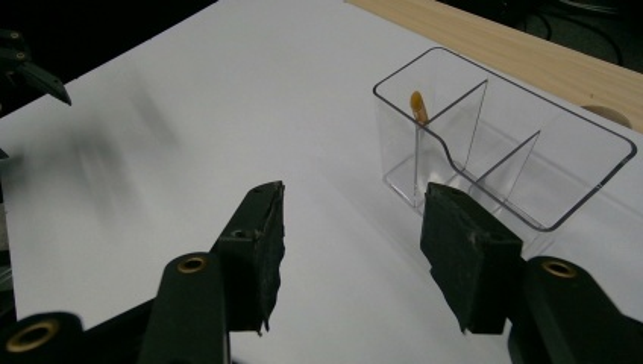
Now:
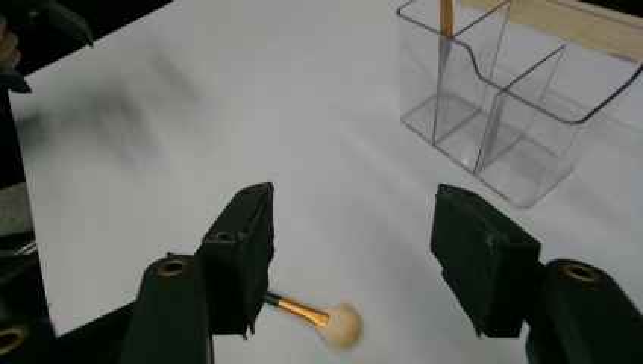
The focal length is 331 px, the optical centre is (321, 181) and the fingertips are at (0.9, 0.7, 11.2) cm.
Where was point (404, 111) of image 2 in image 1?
[385, 170]
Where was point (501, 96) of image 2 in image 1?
[474, 189]
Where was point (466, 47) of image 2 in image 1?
[438, 139]
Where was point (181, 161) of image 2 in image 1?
[159, 214]
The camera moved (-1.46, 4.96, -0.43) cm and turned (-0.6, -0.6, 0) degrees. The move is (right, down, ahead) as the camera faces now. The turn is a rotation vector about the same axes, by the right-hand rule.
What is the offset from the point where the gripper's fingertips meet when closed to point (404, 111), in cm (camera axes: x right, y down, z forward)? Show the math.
In image 1: (385, 170)
Lens distortion: small
With the camera's turn undone = (385, 170) rotated by (0.6, 0.6, 0) degrees = (389, 167)
Shift in y = 167 - 111 = 56 px
Pixels from centre = 167 - 181 = -14 px
Depth = (focal length * move down - pixels from centre * move ahead) / shift = (331 * 4.96 - (-14) * (-0.43)) / 56 = (1641.76 - 6.02) / 56 = 1635.74 / 56 = 29.2 cm
Right of the camera = (x - centre x) * depth / focal length = (404 - 321) * 29.2 / 331 = 7.3 cm
Down from the camera = (y - centre y) * depth / focal length = (111 - 181) * 29.2 / 331 = -6.2 cm
From the fingertips = (right, down, depth) - fingertips = (7.3, -6.2, 29.2) - (0.9, 0.7, 11.2) = (6.4, -6.9, 18.0) cm
Between the fingers? no
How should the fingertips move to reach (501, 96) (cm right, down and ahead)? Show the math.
In image 1: (474, 189)
Lens distortion: small
With the camera's turn undone = (474, 189) rotated by (0.6, 0.6, 0) degrees = (478, 186)
Shift in y = 186 - 96 = 90 px
Pixels from centre = 186 - 181 = 5 px
Depth = (focal length * move down - pixels from centre * move ahead) / shift = (331 * 4.96 - 5 * (-0.43)) / 90 = (1641.76 - (-2.15)) / 90 = 1643.91 / 90 = 18.3 cm
Right of the camera ≈ 10.1 cm
Down from the camera ≈ -4.8 cm
From the fingertips = (right, down, depth) - fingertips = (10.1, -4.8, 18.3) - (0.9, 0.7, 11.2) = (9.2, -5.5, 7.1) cm
Between the fingers? no
